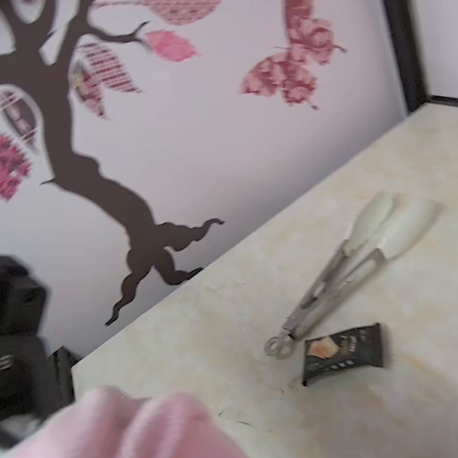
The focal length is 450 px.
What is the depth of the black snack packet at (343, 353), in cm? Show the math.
Real span ≈ 7.8 cm
Opposite edges: (304, 363), (383, 344)
Apparent span = √((383 - 304)² + (363 - 344)²) = 81 px
Depth = focal length · real span / apparent span = 450 · 7.8 / 81 = 43.3 cm
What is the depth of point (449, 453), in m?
0.344
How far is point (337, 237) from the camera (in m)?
0.601
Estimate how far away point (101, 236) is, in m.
0.693
